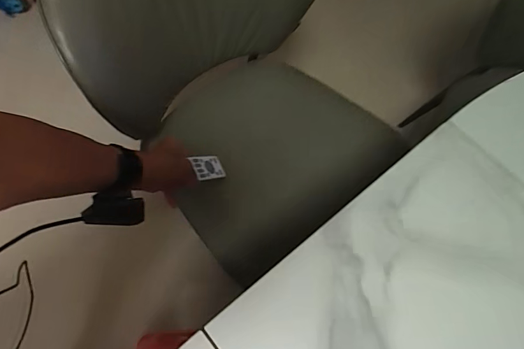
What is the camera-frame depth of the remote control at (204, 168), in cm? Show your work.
Edges: (187, 158), (225, 176)
Real span parallel to the image plane ≈ 7.1 cm
Apparent span = √((225 − 187)² + (176 − 158)²) = 42 px
Focal length ≈ 380 px
Distance = focal length × real span / apparent span = 380 × 7.1 / 42 = 64.2 cm
